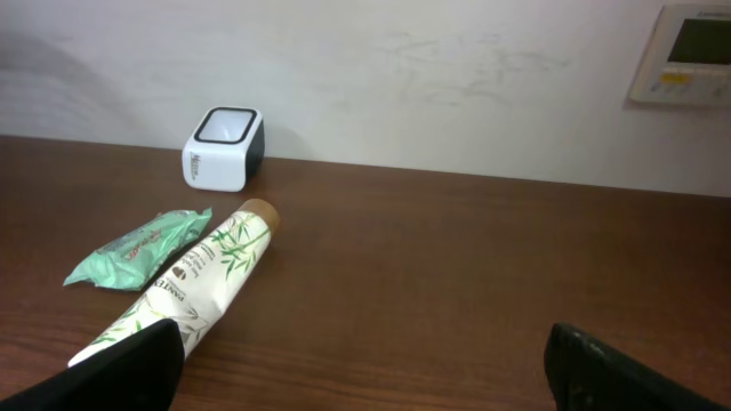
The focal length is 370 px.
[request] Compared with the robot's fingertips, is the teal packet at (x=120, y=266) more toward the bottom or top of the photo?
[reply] The teal packet at (x=120, y=266) is nearer the top of the photo than the robot's fingertips.
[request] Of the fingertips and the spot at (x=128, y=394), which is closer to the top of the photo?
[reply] The fingertips are nearer the top of the photo than the spot at (x=128, y=394).
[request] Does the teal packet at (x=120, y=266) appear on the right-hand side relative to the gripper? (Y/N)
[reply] N
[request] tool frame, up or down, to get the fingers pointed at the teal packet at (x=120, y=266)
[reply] The gripper should go down.
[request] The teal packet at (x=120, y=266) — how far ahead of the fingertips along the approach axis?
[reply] Estimated 0.198 m.
